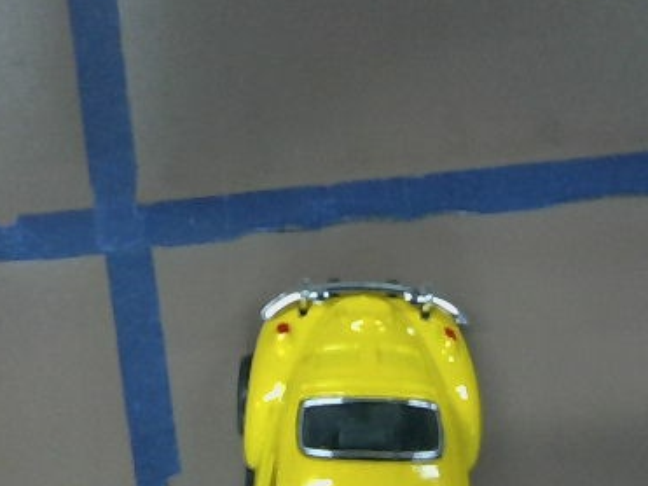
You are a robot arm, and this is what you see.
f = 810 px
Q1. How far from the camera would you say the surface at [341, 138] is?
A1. 17.0 centimeters

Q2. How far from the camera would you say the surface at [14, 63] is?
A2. 16.7 centimeters

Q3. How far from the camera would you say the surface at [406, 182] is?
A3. 17.1 centimeters

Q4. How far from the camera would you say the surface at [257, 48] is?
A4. 16.7 centimeters

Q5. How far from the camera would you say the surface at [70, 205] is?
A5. 17.0 centimeters

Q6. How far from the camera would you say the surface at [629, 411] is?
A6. 17.7 centimeters

